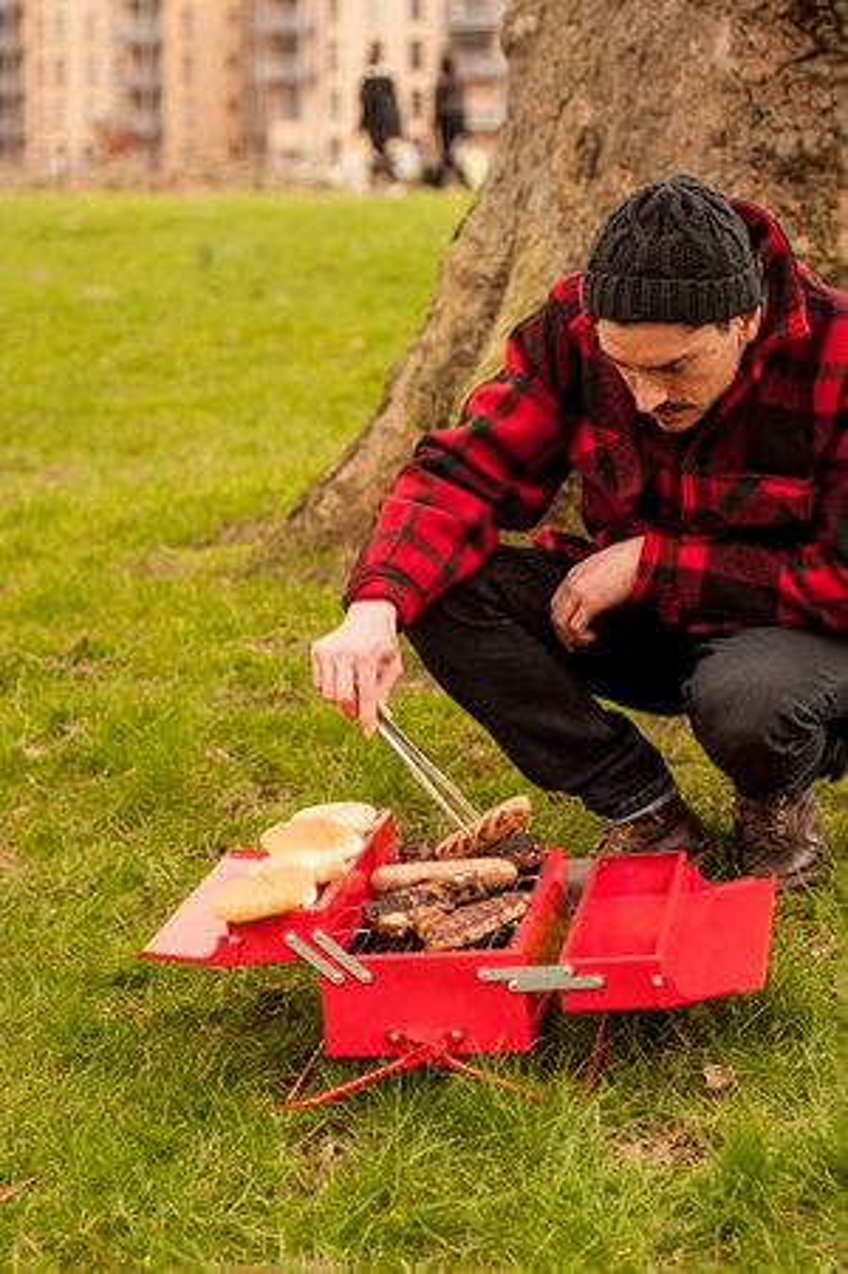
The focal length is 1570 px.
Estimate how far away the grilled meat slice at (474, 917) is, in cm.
256.7
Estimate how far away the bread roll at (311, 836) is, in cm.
287.7
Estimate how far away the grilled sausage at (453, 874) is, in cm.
275.0
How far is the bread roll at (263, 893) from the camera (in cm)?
253.7
